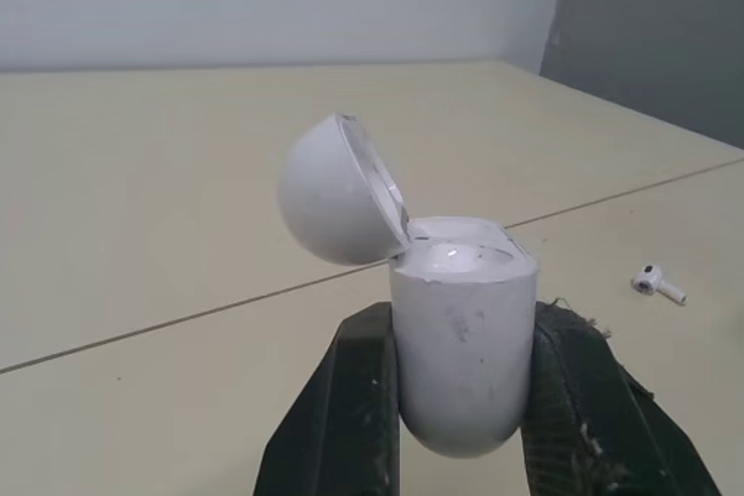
Between saying the earbud at 649,280 is on the photo's right and saying it is on the photo's left, which is accurate, the second or the first?
the first
If a finger tracing straight across the picture must touch the lid before the earbud at 649,280, does it start from the right or left?
left
Using a depth slice that isolates whichever of the earbud at 649,280 and the lid is nearer, would the slice contain the lid?
yes
